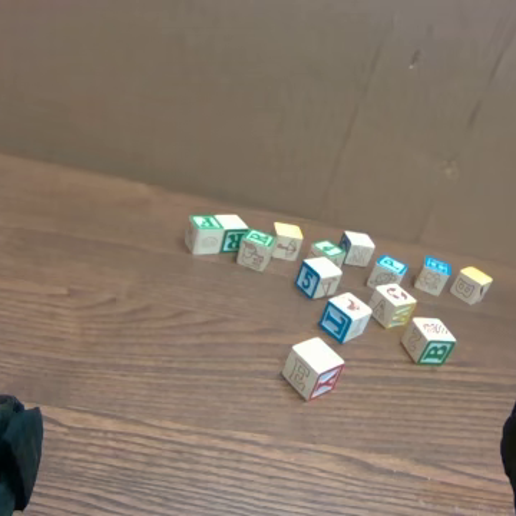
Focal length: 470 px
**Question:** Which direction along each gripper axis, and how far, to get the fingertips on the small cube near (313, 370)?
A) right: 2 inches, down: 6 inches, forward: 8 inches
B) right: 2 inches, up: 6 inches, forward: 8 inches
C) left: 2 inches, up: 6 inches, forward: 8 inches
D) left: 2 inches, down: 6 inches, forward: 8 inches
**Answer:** A

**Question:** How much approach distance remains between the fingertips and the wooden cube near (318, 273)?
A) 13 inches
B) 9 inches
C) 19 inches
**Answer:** A

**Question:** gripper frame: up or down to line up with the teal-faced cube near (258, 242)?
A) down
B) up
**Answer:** A

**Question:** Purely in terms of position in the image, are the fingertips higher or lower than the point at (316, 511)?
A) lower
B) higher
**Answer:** B

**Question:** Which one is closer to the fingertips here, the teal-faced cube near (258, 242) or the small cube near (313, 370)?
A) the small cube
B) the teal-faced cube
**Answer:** A

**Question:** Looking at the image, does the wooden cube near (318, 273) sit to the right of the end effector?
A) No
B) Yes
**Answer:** B

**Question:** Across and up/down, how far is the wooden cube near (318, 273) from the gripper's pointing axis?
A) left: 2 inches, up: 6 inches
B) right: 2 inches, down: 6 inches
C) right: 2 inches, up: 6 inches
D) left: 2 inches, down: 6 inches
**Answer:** B

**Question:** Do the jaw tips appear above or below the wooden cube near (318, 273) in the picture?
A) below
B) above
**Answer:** A

